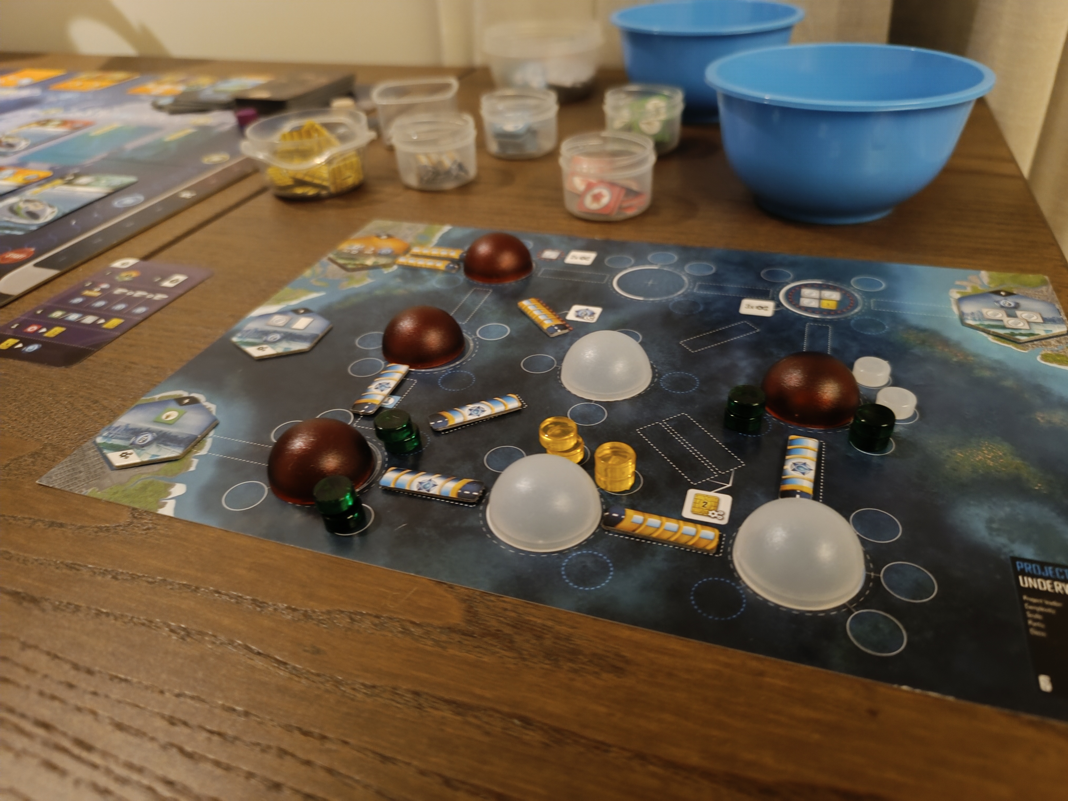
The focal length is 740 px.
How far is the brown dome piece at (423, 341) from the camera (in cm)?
28.0
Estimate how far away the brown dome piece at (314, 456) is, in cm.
21.1
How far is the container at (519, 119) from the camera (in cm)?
46.6
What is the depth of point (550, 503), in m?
0.196
